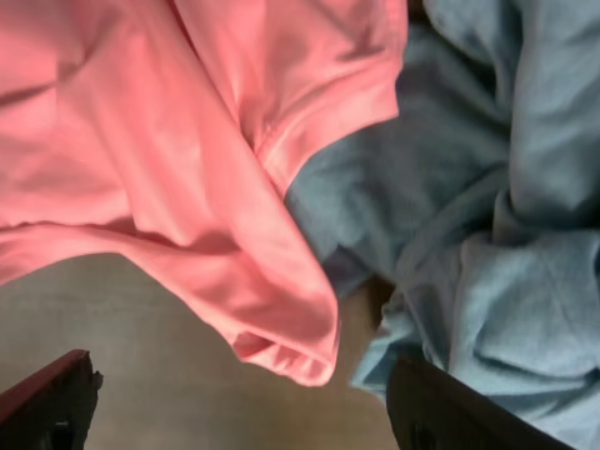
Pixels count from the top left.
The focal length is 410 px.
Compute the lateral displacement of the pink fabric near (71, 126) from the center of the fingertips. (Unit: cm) 9.7 cm to the left to line up with the pink fabric near (71, 126).
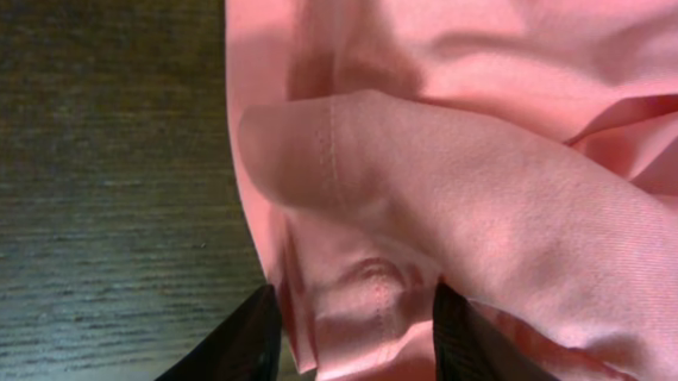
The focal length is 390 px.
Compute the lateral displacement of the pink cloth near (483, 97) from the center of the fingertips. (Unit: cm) 3.0 cm to the right to line up with the pink cloth near (483, 97).
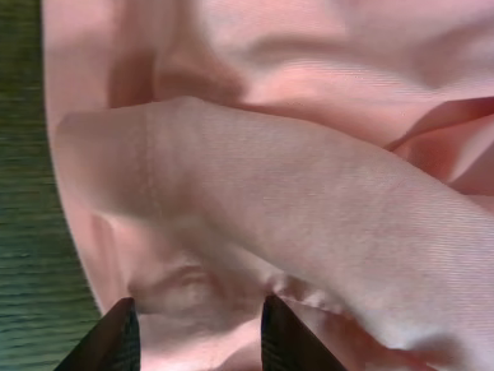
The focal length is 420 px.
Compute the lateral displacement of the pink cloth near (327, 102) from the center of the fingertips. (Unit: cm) 3.0 cm to the right to line up with the pink cloth near (327, 102).
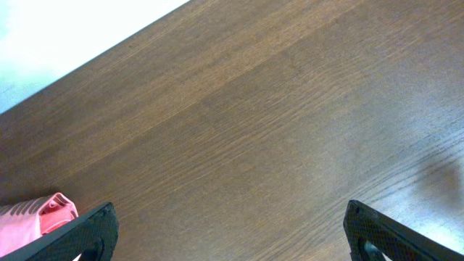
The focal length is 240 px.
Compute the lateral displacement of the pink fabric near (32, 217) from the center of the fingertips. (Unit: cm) 26.5 cm to the left to line up with the pink fabric near (32, 217).
